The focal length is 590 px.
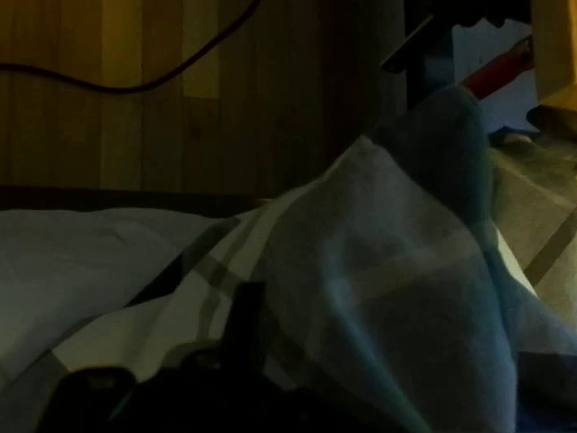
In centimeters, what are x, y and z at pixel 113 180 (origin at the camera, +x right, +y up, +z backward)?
(-27.2, 5.5, -93.8)

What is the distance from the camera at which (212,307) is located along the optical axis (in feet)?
0.837

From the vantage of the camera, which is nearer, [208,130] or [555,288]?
[555,288]

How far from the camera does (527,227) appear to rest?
1.135 ft

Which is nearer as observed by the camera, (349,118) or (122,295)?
(122,295)

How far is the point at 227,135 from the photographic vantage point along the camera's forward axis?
1.008 metres

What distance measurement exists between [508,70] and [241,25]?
0.707 meters

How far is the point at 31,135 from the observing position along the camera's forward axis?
91.7cm

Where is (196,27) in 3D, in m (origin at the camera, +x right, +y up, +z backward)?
(-0.156, 0.322, -1.035)

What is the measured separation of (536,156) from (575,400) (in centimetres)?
23.2

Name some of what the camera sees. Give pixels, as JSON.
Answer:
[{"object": "dark cable", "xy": [135, 90]}]

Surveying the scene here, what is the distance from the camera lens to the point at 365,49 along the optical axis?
1.123 meters

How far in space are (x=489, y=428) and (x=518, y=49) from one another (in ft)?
1.082

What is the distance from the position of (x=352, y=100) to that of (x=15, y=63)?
55.6 centimetres

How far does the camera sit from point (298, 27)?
1.093 m

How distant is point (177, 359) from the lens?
0.248 meters

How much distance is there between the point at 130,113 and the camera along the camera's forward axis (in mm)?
969

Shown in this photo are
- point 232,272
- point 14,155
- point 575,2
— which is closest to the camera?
point 232,272
